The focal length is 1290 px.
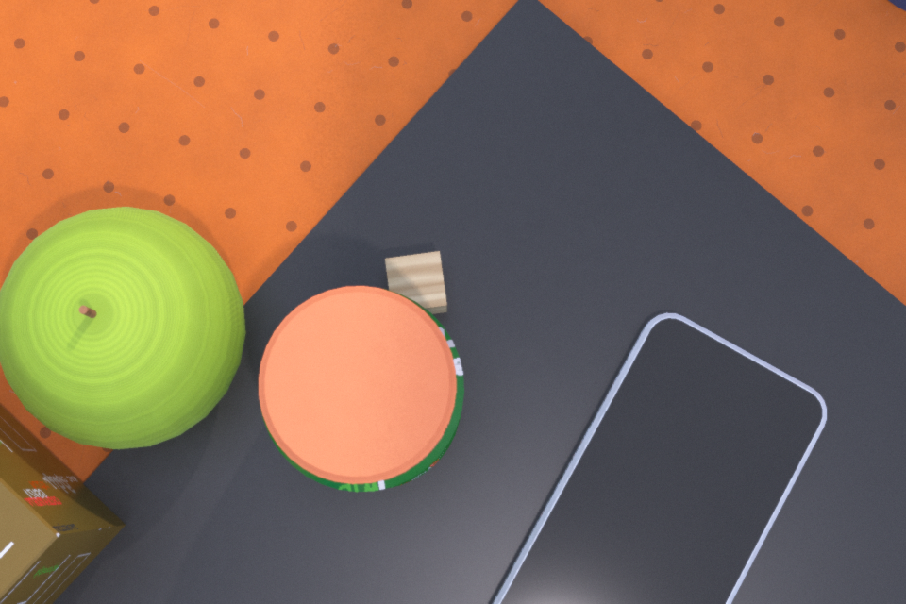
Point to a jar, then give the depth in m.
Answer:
(361, 389), 0.359 m

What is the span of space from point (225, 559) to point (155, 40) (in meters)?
0.191

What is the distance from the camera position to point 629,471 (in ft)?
1.465

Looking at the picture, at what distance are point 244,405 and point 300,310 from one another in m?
0.106

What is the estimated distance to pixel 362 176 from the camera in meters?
0.468

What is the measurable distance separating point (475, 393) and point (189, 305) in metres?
0.112

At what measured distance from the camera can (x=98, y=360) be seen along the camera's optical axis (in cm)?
38.8

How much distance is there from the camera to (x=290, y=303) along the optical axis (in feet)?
1.516

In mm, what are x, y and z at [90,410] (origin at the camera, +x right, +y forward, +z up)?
(-110, 394, -33)

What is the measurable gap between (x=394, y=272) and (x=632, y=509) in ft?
0.379

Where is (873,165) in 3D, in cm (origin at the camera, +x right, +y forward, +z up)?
(15.4, 47.3, 5.0)

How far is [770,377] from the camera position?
0.451m

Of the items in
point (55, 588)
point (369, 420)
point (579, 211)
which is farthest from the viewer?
point (579, 211)

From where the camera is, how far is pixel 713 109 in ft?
1.559

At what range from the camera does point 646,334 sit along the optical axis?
453 millimetres

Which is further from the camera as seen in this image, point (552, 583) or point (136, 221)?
point (552, 583)

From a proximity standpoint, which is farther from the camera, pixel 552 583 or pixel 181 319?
pixel 552 583

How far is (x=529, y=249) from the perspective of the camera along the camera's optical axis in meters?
0.465
